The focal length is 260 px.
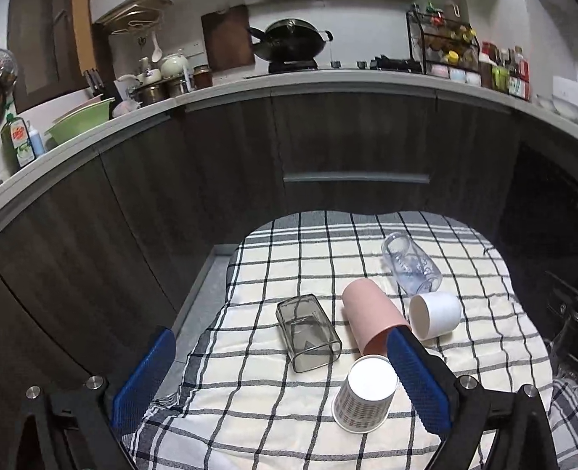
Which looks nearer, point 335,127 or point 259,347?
point 259,347

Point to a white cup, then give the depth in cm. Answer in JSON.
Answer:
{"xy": [436, 315], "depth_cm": 29.5}

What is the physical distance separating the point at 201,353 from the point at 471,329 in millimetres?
433

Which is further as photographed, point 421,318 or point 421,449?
point 421,318

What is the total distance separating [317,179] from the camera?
99.6cm

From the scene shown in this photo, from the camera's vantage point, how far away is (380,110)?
2.630 ft

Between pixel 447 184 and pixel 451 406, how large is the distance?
1077 mm

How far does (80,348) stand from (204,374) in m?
0.41

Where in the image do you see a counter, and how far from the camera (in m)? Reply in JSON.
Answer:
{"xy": [326, 83], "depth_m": 0.774}

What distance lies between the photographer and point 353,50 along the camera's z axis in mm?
1113

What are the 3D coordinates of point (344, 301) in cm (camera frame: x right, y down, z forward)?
(8.3, 9.8, 36.7)

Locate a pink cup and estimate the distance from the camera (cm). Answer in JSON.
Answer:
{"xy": [372, 316], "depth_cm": 30.4}

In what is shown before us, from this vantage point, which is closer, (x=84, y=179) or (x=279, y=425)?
(x=279, y=425)

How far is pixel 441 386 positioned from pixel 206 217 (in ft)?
3.97

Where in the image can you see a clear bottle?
(410,262)

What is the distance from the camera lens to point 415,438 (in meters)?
0.21

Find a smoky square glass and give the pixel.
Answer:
[308,337]

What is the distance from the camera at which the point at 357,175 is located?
3.155 feet

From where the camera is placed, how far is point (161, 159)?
0.82m

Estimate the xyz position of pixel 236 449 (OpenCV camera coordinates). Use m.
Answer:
(-0.060, 0.252, 0.222)

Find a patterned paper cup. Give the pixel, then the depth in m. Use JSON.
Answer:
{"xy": [364, 395], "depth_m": 0.192}

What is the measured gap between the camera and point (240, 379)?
30.9 centimetres

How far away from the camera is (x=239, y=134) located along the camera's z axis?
0.93 m
